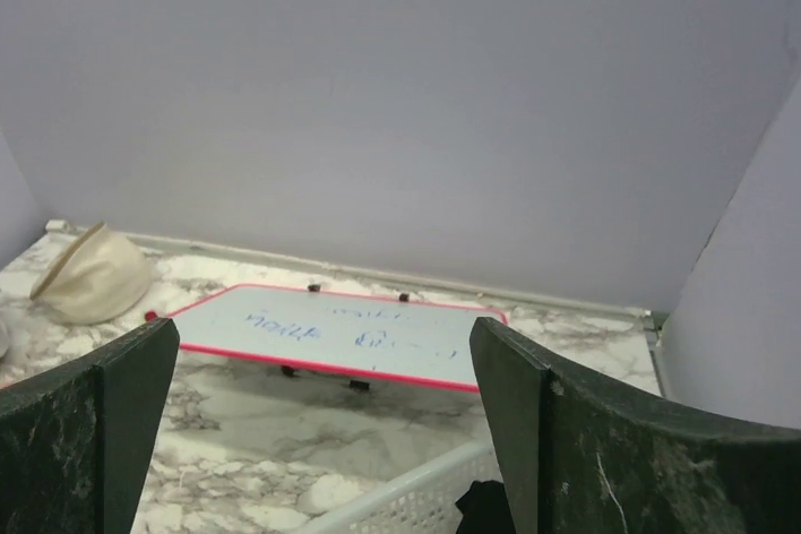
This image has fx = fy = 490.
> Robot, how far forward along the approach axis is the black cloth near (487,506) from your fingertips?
3.7 cm
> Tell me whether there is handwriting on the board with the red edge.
Yes, there is blue handwriting on the board.
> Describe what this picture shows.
Between two dark gripper fingers, a white board with a red edge and blue writing sits above a marble-patterned surface, with a cream-coloured fabric item on the left, a white plastic basket holding something black in front, and plain grey walls behind.
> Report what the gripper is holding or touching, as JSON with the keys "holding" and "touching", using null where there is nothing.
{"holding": null, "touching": null}
